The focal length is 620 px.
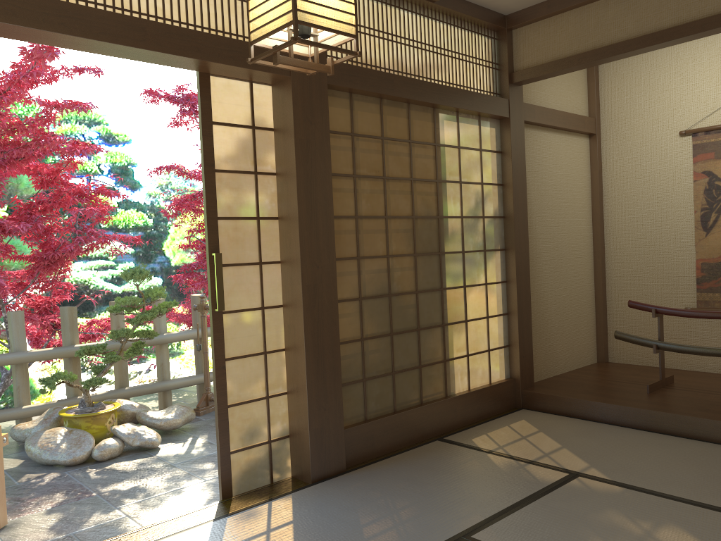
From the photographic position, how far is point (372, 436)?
3.82 metres

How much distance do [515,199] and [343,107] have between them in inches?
67.2

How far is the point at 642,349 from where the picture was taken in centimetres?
553

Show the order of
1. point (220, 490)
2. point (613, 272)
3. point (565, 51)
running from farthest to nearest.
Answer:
point (613, 272) > point (565, 51) > point (220, 490)

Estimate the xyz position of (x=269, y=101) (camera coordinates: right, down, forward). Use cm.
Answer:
(-51, -95, 352)

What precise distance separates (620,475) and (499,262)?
1.89 m

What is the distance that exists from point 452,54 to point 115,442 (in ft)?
11.9

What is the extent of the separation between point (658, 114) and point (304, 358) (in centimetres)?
387

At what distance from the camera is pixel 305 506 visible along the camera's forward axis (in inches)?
123

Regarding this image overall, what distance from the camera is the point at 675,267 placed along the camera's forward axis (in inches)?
208

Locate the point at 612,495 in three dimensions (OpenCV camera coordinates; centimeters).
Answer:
(124, 111, 308)

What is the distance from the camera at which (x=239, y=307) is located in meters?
3.38

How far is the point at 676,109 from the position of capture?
17.1 feet

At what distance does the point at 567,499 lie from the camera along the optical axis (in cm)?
307

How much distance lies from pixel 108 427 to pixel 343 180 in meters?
2.67

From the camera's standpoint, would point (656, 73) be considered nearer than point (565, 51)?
No

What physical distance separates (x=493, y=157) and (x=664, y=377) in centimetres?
211

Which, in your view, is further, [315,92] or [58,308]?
[58,308]

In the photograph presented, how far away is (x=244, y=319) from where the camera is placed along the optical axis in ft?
11.2

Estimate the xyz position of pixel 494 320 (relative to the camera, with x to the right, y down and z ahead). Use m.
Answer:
(1.02, 0.38, 4.75)

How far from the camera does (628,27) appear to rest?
412cm

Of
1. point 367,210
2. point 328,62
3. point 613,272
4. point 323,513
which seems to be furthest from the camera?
point 613,272

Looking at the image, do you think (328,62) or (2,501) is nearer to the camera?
(328,62)
